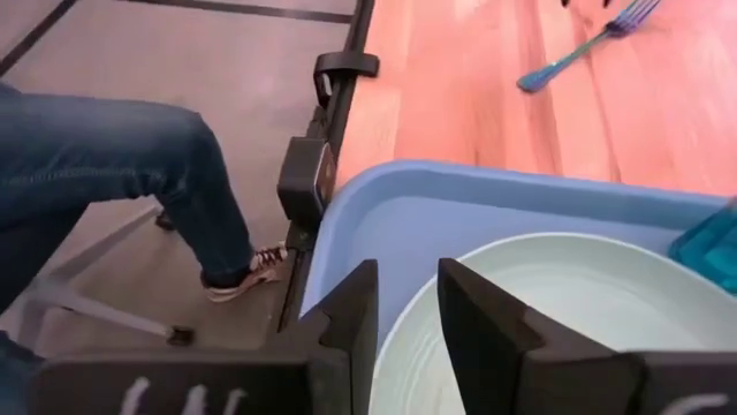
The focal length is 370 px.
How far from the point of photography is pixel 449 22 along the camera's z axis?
0.451m

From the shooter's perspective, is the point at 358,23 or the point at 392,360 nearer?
the point at 392,360

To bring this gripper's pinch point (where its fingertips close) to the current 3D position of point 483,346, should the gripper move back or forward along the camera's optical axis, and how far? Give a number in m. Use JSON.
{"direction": "back", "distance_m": 0.037}

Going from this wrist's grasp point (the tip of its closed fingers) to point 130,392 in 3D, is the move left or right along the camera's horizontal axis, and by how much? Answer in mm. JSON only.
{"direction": "left", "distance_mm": 34}

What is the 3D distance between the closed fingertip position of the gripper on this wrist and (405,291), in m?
0.162

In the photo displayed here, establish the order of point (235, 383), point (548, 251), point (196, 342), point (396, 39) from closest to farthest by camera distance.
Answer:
point (235, 383)
point (548, 251)
point (396, 39)
point (196, 342)

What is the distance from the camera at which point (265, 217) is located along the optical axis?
1134mm

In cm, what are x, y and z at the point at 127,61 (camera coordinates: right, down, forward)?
(-101.3, -61.3, 152.4)

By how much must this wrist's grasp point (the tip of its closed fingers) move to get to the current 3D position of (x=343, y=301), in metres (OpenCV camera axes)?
(-0.016, 0.000, -0.033)

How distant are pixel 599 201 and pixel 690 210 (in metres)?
0.064

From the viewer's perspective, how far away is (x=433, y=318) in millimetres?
248

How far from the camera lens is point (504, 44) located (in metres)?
0.427

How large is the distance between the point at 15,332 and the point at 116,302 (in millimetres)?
207

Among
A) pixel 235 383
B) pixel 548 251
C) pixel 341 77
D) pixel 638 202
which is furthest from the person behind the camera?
pixel 341 77

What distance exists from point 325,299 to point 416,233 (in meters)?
0.219

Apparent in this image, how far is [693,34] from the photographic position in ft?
1.446

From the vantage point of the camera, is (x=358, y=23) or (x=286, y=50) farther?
(x=286, y=50)

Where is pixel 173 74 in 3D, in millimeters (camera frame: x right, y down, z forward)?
(-796, -543, 1480)

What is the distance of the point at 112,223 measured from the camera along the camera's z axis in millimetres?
1132

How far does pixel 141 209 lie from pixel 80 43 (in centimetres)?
99.3

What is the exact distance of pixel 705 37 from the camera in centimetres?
43.8

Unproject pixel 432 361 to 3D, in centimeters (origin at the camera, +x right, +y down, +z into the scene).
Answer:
(4.0, 9.8, 23.9)

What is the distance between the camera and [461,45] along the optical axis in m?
0.425

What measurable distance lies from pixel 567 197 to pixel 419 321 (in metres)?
0.153

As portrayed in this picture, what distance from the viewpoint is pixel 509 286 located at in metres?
0.253

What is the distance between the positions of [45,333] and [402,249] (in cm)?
116.8

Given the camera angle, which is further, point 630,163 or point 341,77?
point 341,77
